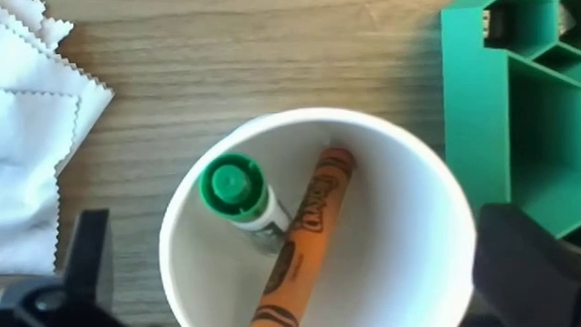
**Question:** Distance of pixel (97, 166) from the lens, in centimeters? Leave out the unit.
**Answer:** 29.5

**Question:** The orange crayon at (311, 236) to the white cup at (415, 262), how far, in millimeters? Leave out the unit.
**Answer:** 35

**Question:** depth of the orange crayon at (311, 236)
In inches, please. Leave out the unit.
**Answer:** 9.5

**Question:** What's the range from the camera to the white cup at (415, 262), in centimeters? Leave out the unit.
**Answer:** 22.8

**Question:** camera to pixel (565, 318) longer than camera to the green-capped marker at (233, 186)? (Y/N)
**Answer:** N

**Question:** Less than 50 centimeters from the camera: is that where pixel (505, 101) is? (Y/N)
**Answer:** Y

